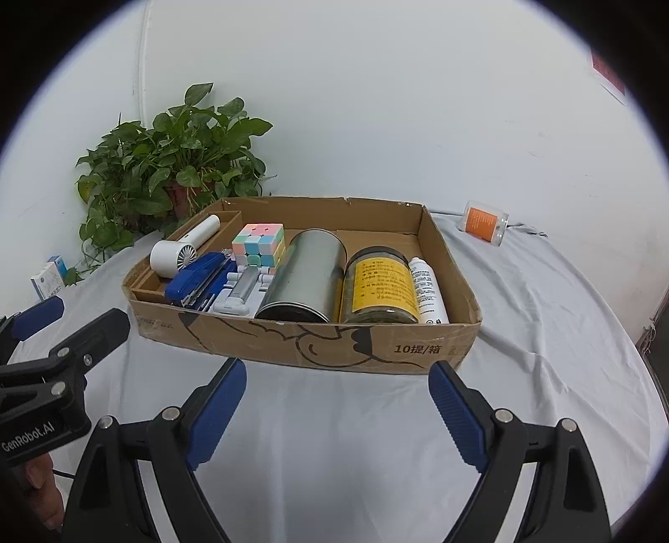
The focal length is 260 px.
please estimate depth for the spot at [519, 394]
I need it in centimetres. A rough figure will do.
24 centimetres

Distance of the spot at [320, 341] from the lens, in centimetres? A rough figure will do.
26 centimetres

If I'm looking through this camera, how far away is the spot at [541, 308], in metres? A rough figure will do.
0.37 metres

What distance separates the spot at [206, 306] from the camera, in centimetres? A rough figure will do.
29 centimetres

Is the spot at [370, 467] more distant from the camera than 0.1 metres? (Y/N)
Y

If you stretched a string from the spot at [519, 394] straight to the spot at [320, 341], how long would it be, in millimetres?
259 millimetres

